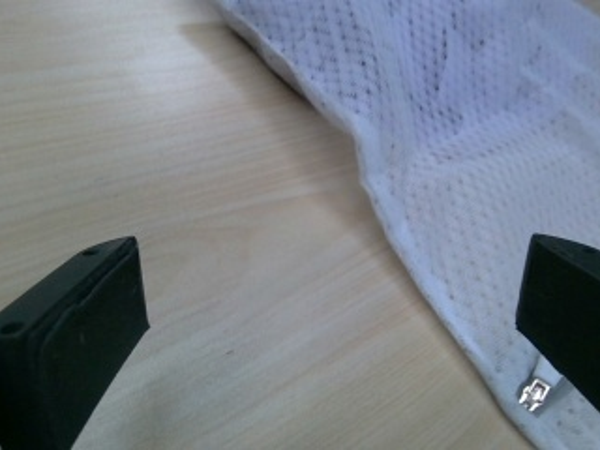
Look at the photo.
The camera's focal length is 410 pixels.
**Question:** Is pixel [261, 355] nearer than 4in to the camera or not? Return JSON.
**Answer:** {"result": false}

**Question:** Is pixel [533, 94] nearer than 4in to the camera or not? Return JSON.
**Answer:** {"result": false}

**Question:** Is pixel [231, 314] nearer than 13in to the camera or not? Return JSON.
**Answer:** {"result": true}

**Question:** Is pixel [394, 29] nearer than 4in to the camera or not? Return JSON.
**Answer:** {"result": false}

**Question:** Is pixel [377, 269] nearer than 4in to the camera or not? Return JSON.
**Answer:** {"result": false}

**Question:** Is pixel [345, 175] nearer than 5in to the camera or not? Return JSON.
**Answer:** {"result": false}

